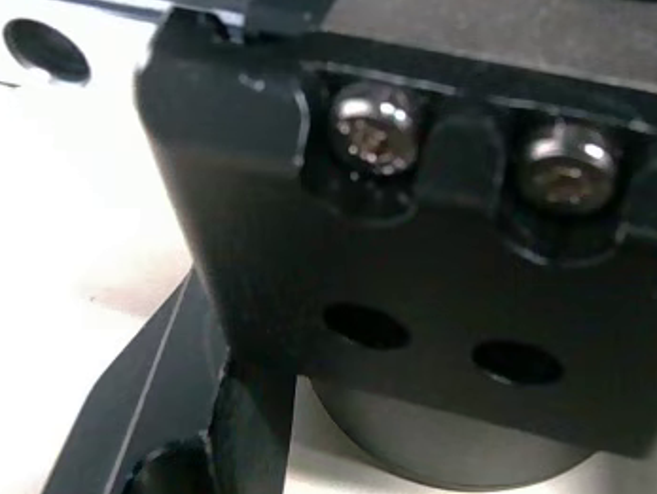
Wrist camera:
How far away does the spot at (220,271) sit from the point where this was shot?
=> Approx. 5.2 cm
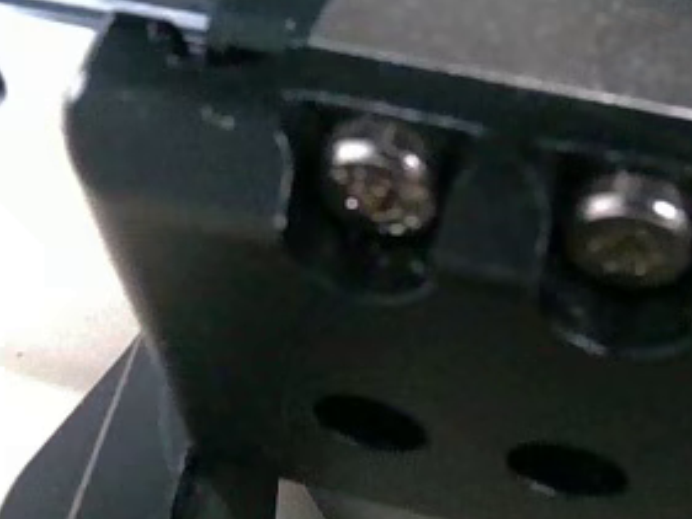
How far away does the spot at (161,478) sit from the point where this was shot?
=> Approx. 6.5 cm
